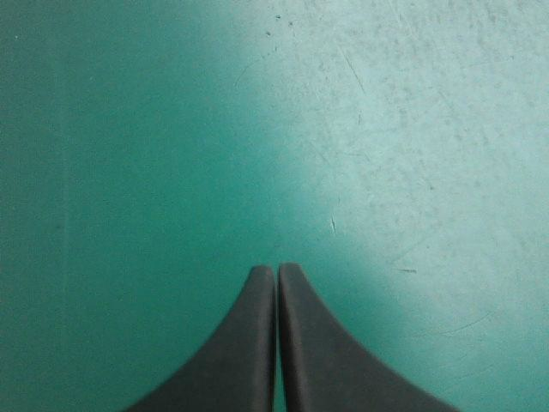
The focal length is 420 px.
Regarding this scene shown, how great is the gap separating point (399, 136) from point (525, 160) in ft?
0.23

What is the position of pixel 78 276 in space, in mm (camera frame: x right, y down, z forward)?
(-132, 63, 294)

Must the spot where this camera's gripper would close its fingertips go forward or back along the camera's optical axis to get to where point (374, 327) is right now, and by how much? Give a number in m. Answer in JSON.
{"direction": "forward", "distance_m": 0.130}

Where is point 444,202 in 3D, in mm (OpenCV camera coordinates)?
(103, 11, 254)

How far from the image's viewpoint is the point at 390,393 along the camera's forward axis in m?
0.06

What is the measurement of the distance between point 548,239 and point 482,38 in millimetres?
126

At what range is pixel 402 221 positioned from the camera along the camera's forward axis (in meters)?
0.26

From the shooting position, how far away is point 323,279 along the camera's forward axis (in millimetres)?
261

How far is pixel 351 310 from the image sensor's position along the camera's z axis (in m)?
0.25

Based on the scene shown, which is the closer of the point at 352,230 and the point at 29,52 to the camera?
the point at 352,230

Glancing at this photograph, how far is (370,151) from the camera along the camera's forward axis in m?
0.27

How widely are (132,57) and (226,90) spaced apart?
7.9cm

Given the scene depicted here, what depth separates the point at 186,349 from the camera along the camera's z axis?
27.0cm

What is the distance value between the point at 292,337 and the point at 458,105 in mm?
226

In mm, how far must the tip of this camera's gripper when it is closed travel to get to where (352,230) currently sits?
150

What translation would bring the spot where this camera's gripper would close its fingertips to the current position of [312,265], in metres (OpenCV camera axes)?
(0.024, 0.019, 0.143)

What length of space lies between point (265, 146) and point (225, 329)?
0.677 feet

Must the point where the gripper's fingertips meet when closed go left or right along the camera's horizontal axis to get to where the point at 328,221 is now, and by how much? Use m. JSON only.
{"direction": "right", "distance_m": 0.034}

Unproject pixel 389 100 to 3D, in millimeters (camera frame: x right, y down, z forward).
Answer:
(76, -54, 271)

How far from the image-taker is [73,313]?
11.41 inches

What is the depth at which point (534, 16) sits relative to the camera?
0.26 meters

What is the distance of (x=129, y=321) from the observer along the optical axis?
281 mm
